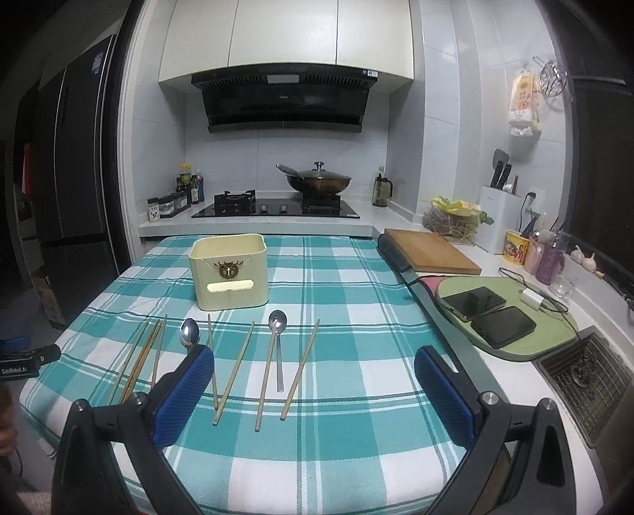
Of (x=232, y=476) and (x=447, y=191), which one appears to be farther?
(x=447, y=191)

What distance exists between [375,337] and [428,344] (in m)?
0.108

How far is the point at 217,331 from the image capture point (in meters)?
0.433

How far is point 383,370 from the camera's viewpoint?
1.195 ft

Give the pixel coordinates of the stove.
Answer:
(277, 208)

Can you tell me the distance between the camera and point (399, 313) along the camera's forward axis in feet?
1.667

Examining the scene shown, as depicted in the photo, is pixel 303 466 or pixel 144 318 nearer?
pixel 303 466

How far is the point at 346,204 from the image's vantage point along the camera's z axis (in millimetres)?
1274

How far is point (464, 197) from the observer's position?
88.7 centimetres

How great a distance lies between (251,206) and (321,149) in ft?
1.840

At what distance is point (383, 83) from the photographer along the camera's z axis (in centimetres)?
96.9

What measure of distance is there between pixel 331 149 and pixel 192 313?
122.8 centimetres

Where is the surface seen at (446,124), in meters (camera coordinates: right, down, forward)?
(0.595, -0.670, 0.815)

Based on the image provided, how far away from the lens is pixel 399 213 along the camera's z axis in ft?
3.794

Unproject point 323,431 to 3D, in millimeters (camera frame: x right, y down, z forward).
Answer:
(13, 202, 267)

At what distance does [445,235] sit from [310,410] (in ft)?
2.809

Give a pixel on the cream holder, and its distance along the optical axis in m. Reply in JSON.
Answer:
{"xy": [228, 271], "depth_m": 0.459}

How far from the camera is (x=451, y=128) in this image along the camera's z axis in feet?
2.695

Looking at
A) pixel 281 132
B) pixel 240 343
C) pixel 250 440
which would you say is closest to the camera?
pixel 250 440
